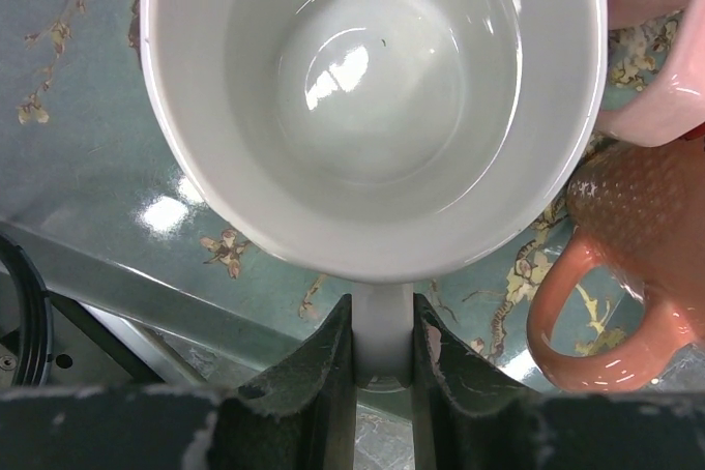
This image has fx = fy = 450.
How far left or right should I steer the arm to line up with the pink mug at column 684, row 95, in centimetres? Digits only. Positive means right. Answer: 5.8
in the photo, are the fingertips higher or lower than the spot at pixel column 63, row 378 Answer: higher
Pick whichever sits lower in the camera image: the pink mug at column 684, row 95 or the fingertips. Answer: the fingertips
